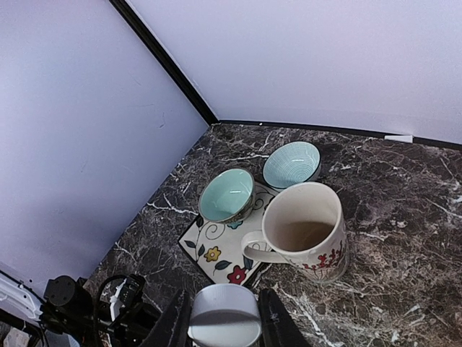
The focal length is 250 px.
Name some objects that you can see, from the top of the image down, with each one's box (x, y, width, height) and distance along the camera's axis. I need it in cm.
small white plastic piece: [384, 135, 29, 8]; 39.1 cm
light blue bowl: [263, 142, 58, 49]; 46.6 cm
light blue bowl: [199, 168, 57, 56]; 49.1 cm
white floral mug: [241, 182, 108, 101]; 32.5 cm
square floral plate: [178, 182, 100, 103]; 46.5 cm

